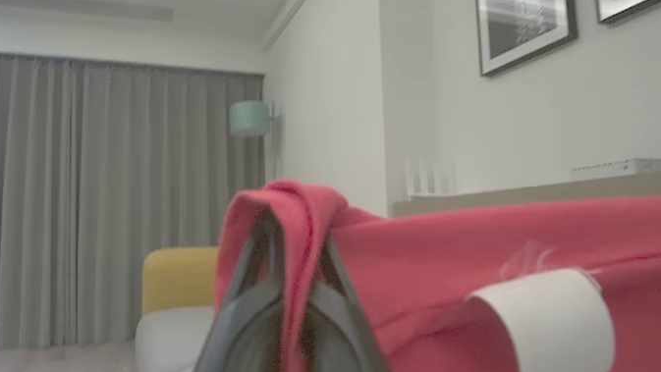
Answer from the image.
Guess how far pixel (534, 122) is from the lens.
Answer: Approximately 169 centimetres.
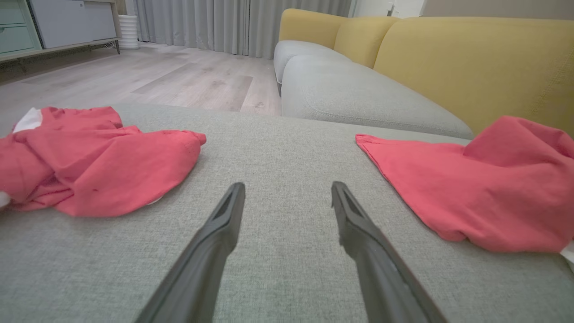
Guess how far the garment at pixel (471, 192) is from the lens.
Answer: Approximately 19 centimetres.
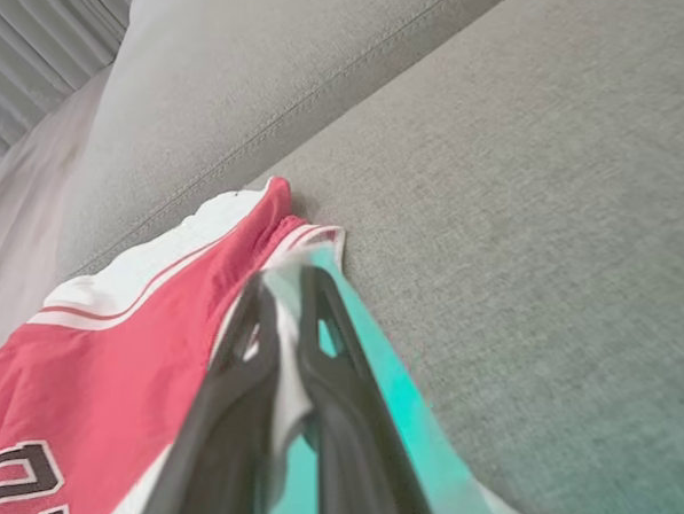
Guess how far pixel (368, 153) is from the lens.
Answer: Approximately 26 centimetres.
